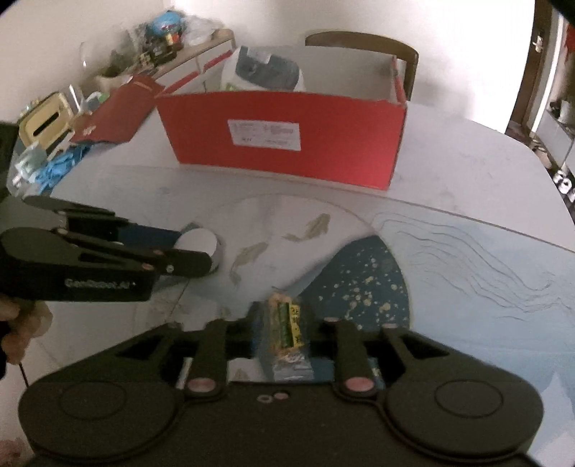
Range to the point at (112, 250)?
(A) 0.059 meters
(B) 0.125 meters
B
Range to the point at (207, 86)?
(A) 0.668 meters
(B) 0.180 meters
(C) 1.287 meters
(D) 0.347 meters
D
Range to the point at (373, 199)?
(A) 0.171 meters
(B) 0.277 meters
B
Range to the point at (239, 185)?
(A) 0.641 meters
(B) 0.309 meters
B
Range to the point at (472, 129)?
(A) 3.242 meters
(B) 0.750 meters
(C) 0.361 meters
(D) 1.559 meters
C
